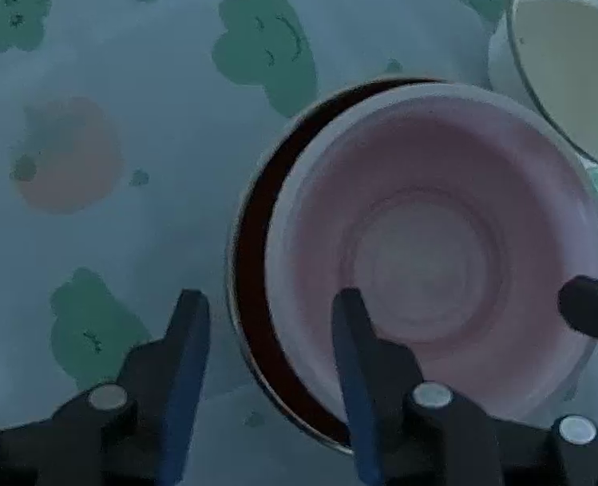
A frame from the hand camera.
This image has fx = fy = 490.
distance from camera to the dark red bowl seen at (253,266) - 14.2 cm.
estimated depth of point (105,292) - 19.4 cm.
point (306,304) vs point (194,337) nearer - Point (194,337).
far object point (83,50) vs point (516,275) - Point (83,50).
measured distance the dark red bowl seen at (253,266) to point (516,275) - 9.5 cm.
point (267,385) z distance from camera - 14.1 cm.
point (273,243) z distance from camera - 13.6 cm.
